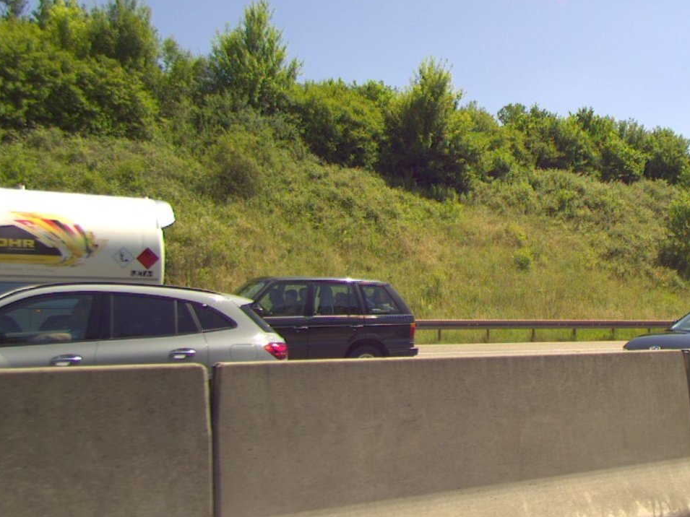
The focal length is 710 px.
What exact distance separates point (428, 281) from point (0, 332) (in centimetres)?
2424

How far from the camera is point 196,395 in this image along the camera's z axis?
3649 mm

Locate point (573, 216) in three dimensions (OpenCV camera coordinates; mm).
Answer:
(13183, -2342, 39883)

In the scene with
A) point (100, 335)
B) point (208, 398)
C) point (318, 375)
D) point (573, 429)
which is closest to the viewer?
point (208, 398)

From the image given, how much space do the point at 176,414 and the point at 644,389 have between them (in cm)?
324

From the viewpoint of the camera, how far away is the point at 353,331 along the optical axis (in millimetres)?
11833

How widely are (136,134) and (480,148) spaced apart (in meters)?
20.3

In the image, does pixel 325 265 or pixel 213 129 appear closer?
pixel 325 265

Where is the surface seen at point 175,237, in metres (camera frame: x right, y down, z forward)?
(-3.20, -0.38, 14.27)

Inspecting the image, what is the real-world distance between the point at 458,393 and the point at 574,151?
1844 inches

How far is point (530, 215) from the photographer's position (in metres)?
38.9

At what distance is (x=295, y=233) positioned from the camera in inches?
1186

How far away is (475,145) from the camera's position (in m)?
43.9

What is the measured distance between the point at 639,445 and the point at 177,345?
4038 millimetres

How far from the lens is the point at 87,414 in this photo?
135 inches

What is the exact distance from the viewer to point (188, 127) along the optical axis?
1393 inches

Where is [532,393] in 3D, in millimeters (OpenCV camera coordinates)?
(1216, 842, 4460)

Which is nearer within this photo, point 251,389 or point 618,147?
point 251,389

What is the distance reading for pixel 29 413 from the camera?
3.34 meters

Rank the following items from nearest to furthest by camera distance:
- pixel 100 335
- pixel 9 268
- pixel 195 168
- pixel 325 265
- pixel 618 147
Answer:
pixel 100 335, pixel 9 268, pixel 325 265, pixel 195 168, pixel 618 147

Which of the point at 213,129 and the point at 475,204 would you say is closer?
the point at 213,129

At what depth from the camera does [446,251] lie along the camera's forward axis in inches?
1272

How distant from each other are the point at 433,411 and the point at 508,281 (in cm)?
2708
